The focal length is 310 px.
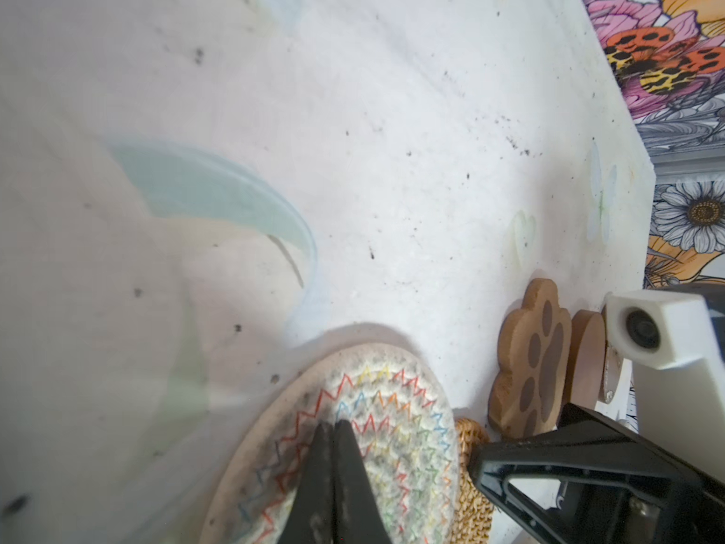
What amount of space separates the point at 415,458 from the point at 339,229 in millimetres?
89

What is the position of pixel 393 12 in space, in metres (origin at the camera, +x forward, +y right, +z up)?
(0.110, 0.010, 0.086)

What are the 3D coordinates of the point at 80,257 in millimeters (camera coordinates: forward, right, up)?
(56, -55, 3)

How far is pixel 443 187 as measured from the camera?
0.463 ft

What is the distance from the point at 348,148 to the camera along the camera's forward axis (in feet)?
0.333

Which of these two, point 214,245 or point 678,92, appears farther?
point 678,92

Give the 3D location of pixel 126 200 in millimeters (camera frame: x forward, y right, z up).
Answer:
(61, -49, 14)

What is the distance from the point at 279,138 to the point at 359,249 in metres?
0.042

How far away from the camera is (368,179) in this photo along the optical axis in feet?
0.357

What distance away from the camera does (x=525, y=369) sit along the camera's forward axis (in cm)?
21.0

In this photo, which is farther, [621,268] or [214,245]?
[621,268]

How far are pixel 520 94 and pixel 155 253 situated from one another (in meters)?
0.203

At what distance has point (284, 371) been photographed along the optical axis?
0.092 m

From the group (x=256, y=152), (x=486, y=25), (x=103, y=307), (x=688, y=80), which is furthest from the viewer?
(x=688, y=80)

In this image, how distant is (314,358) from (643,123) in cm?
63.7

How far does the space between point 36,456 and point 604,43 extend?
1.638ft

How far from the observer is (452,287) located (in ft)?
0.505

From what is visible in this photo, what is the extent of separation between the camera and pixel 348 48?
9.8 centimetres

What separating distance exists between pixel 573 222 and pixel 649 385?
136mm

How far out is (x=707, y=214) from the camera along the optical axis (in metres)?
0.581

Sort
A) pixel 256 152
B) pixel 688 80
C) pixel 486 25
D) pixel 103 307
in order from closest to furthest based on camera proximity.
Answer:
pixel 103 307
pixel 256 152
pixel 486 25
pixel 688 80

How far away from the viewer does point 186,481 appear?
7.5cm
